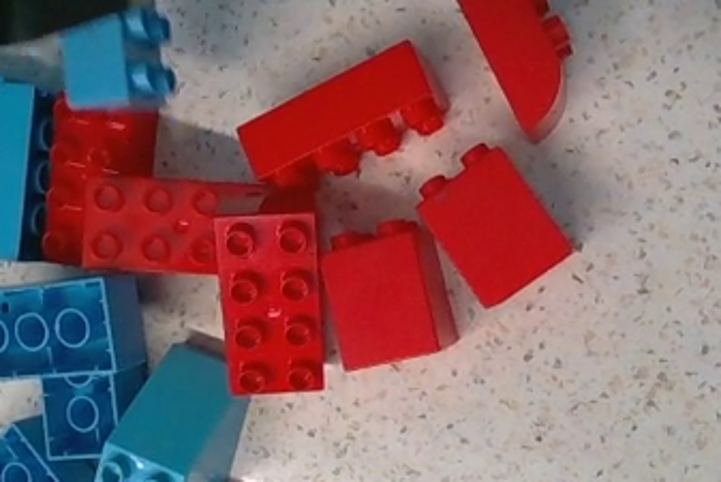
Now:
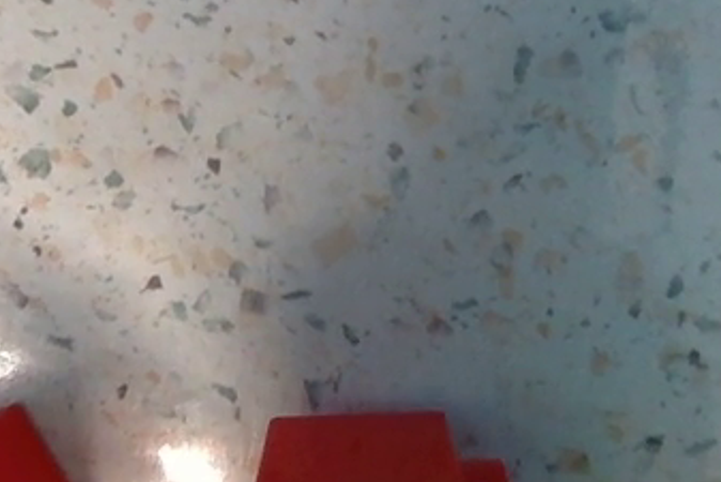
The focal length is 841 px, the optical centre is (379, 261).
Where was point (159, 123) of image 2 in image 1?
out of view
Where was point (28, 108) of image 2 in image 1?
out of view
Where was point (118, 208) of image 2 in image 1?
out of view
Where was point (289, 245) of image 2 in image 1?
out of view
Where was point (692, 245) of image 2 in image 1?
out of view
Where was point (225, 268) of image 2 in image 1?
out of view
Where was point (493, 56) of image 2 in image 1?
out of view
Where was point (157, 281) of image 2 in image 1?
out of view
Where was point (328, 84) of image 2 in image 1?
out of view
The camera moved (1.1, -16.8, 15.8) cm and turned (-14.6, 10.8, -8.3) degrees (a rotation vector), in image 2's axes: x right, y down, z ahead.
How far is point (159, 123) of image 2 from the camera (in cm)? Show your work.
Same point in image 1: out of view, so can't triangulate
Depth by eye ≈ 9.2 cm
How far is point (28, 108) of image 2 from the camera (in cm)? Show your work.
Same point in image 1: out of view, so can't triangulate
Depth by eye ≈ 9.3 cm
